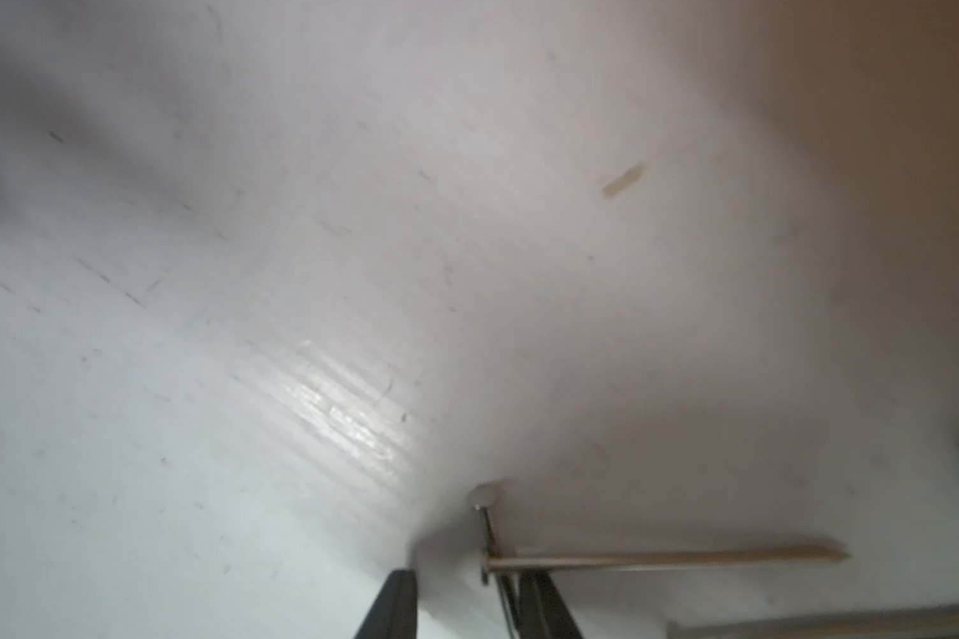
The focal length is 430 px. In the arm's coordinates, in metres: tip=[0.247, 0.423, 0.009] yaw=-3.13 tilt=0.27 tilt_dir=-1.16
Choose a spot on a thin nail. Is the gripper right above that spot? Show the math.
Thin nail: pixel (485, 497)
Spot straight below the gripper: (466, 592)
Error right in the picture ~ 0.004 m
Error up in the picture ~ 0.024 m
Picture right, in the arm's axes = (cos(yaw), sin(yaw)) = (cos(-3.13), sin(-3.13)) = (-1.000, -0.012)
Picture up, in the arm's axes = (-sin(yaw), cos(yaw)) = (0.012, -1.000)
Move = error right * picture right + error up * picture up = 0.004 * (-1.000, -0.012) + 0.024 * (0.012, -1.000) = (-0.004, -0.024) m
New position = tip + move = (0.247, 0.423) + (-0.004, -0.024) = (0.243, 0.399) m
Distance to move = sqrt((-0.004)**2 + (-0.024)**2) = 0.024 m
Lined up (within 0.02 m)? 0.024 >= 0.02, so no
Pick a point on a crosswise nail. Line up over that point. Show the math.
Crosswise nail: pixel (666, 559)
Spot straight below the gripper: (466, 592)
Error right in the picture ~ 0.040 m
Error up in the picture ~ 0.014 m
Picture right, in the arm's axes = (cos(yaw), sin(yaw)) = (cos(-3.13), sin(-3.13)) = (-1.000, -0.012)
Picture up, in the arm's axes = (-sin(yaw), cos(yaw)) = (0.012, -1.000)
Move = error right * picture right + error up * picture up = 0.040 * (-1.000, -0.012) + 0.014 * (0.012, -1.000) = (-0.040, -0.014) m
New position = tip + move = (0.247, 0.423) + (-0.040, -0.014) = (0.207, 0.409) m
Distance to move = sqrt((-0.040)**2 + (-0.014)**2) = 0.042 m
Lined up before moving (within 0.02 m)? 0.042 >= 0.02, so no
